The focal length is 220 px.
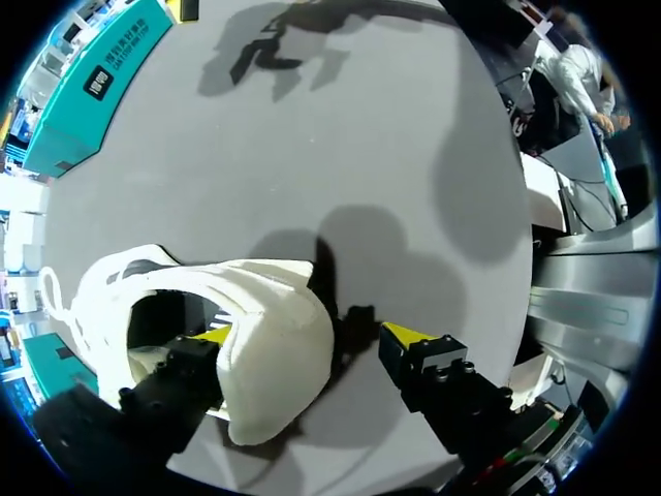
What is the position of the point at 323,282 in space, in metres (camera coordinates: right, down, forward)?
(0.000, 0.028, 0.170)

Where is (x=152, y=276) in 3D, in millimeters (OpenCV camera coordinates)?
(-85, 14, 83)

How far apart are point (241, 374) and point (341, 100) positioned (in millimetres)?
221

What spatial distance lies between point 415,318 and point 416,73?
263mm

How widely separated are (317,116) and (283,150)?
0.047 m

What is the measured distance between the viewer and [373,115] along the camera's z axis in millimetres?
175

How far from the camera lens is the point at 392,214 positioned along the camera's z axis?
17.0 cm

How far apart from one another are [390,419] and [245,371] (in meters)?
0.192

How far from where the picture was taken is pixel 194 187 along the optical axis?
0.176 metres

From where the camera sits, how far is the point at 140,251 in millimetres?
167

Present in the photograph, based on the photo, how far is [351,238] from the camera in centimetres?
17.0

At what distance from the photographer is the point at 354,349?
6.55 inches

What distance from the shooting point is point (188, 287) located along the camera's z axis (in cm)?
8.4

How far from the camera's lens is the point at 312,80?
0.584 feet

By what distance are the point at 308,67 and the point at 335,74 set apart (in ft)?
0.106

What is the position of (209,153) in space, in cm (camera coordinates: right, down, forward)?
(-11.0, -9.1, 17.7)

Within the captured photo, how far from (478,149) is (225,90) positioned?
283 millimetres

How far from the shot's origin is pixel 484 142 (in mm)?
170
